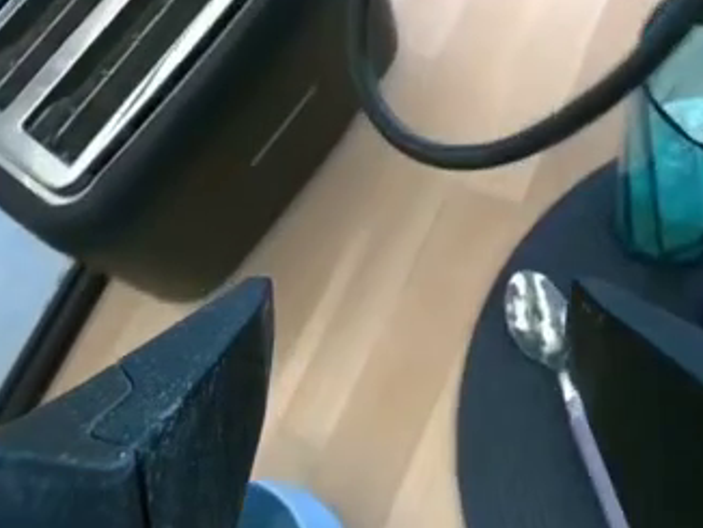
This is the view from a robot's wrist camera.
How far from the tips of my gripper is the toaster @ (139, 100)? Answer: 23.8 centimetres
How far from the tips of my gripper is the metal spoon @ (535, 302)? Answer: 30.7 centimetres
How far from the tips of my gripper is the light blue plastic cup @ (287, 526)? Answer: 26.1 centimetres
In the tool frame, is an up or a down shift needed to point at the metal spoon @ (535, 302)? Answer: down
